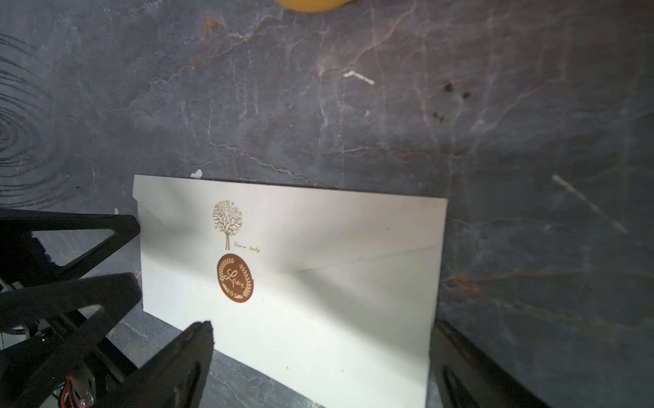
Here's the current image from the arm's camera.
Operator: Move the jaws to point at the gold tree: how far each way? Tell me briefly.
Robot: Shift 5.9 centimeters to the left and 1.4 centimeters up.
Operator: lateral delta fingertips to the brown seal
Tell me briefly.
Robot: It's 5.5 centimeters to the left.
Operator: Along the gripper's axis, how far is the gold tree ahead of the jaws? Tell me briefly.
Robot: Close to 6.1 centimeters.
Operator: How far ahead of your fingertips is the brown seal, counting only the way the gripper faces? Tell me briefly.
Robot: I'd say 4.8 centimeters.
